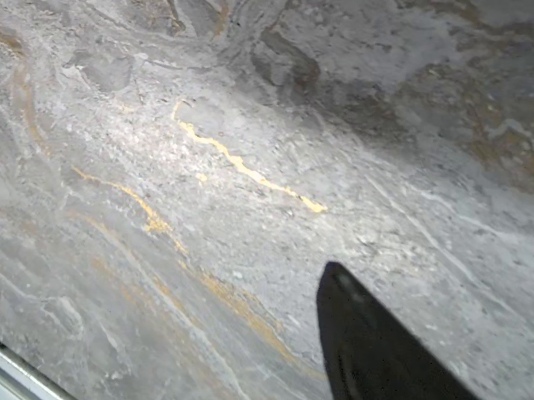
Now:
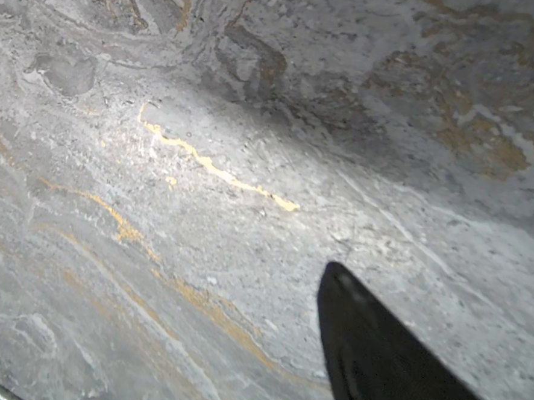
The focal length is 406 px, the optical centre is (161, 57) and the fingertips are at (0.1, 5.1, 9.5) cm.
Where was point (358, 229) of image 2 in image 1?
[384, 234]
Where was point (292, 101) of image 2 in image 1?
[324, 107]
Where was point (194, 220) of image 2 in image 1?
[223, 216]
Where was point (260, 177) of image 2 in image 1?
[289, 178]
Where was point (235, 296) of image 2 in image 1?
[260, 291]
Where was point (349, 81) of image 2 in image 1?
[382, 90]
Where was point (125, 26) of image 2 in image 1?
[163, 27]
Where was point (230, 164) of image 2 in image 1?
[260, 165]
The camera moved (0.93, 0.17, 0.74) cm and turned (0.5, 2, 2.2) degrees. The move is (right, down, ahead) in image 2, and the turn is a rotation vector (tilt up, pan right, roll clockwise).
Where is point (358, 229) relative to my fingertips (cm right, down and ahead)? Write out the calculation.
In image 1: (384, 234)
Lens distortion: small
With the camera's turn undone = (384, 234) rotated by (-0.5, -2, -2.2) degrees = (373, 227)
Parallax in x = 373 - 358 = 15 px
Pixels from centre = 373 - 161 = 212 px
Depth = (focal length * move right - pixels from centre * move ahead) / parallax = (406 * 0.93 - 212 * 0.74) / 15 = (377.58 - 156.88) / 15 = 220.7 / 15 = 14.7 cm
Right of the camera: about 7.2 cm
Down from the camera: about 5.8 cm
From the fingertips = (right, down, depth) - fingertips = (7.2, 5.8, 14.7) - (0.1, 5.1, 9.5) = (7.1, 0.7, 5.2) cm
If I closed now, would that point be between the fingertips? no
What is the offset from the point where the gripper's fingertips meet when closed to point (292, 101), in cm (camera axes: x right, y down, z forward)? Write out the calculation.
In image 1: (324, 107)
Lens distortion: small
With the camera's turn undone = (324, 107) rotated by (-0.5, -2, -2.2) degrees = (310, 104)
Parallax in x = 310 - 292 = 18 px
Pixels from centre = 310 - 161 = 149 px
Depth = (focal length * move right - pixels from centre * move ahead) / parallax = (406 * 0.93 - 149 * 0.74) / 18 = (377.58 - 110.26) / 18 = 267.32 / 18 = 14.9 cm
Right of the camera = (x - centre x) * depth / focal length = (292 - 161) * 14.9 / 406 = 4.8 cm
Down from the camera = (y - centre y) * depth / focal length = (101 - 57) * 14.9 / 406 = 1.6 cm
From the fingertips = (right, down, depth) - fingertips = (4.8, 1.6, 14.9) - (0.1, 5.1, 9.5) = (4.7, -3.5, 5.4) cm
If I closed now, would that point be between the fingertips? no
